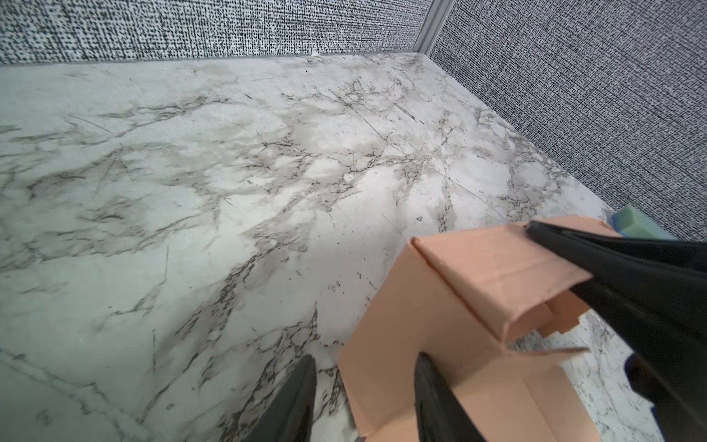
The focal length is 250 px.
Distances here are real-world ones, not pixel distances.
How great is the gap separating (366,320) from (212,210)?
140mm

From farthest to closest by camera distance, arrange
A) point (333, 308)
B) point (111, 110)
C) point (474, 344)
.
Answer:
1. point (111, 110)
2. point (333, 308)
3. point (474, 344)

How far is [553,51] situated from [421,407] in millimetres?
696

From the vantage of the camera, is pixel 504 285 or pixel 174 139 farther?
pixel 174 139

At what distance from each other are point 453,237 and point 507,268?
2.0 cm

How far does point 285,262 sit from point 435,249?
127mm

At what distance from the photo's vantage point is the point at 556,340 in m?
0.238

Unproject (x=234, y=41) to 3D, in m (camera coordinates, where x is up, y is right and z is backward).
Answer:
(0.226, -0.170, -0.322)

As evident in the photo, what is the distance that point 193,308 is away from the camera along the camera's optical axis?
14.4cm

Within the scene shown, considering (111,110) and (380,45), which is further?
(380,45)

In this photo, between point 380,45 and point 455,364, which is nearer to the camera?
point 455,364

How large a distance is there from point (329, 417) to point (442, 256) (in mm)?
118

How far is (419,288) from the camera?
87 mm

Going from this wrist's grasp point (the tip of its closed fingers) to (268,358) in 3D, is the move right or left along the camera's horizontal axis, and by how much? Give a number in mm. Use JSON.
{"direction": "left", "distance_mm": 55}

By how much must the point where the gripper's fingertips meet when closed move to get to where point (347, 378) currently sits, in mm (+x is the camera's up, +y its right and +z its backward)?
(-31, -9, -48)

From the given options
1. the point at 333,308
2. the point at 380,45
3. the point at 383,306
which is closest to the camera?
the point at 383,306

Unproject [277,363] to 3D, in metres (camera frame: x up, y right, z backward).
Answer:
(-0.075, -0.051, -0.144)

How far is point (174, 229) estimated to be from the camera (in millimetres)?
163

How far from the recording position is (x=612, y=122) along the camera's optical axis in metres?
0.506

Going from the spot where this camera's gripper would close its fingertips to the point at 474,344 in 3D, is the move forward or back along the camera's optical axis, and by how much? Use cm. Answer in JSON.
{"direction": "back", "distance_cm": 2.2}

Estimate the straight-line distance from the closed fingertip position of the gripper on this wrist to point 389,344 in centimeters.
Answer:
1.6

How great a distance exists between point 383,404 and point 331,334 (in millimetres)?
59

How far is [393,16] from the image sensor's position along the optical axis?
516 mm

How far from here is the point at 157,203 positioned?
0.554 feet

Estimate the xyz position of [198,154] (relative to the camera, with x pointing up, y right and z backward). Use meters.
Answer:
(0.056, -0.136, -0.203)

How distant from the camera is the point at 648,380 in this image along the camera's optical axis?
0.115 meters

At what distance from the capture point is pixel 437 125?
0.407 metres
